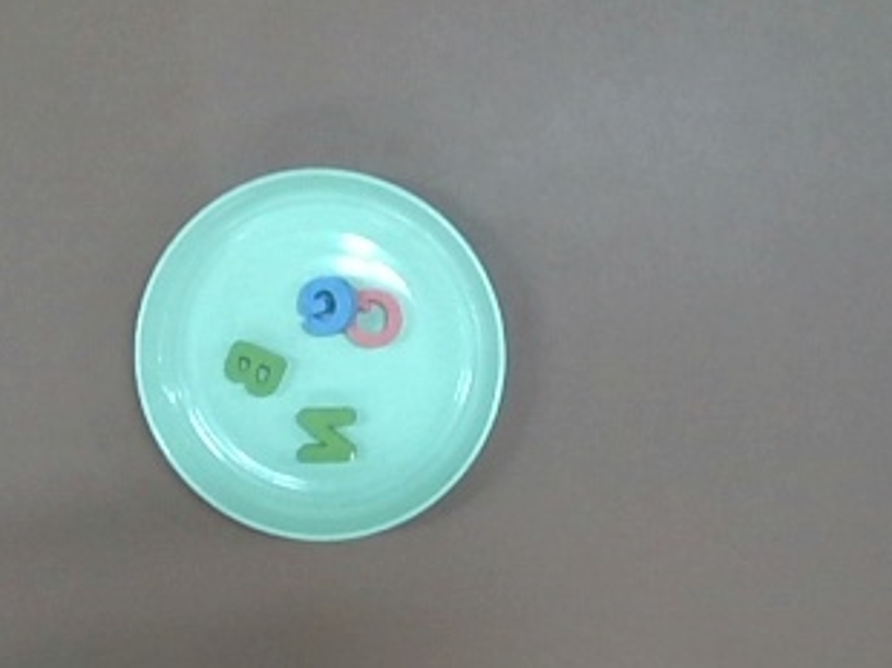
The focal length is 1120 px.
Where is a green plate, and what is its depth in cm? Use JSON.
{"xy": [320, 321], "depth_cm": 61.1}
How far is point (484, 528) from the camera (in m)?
0.632
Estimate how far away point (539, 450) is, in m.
0.624
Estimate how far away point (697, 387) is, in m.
0.617
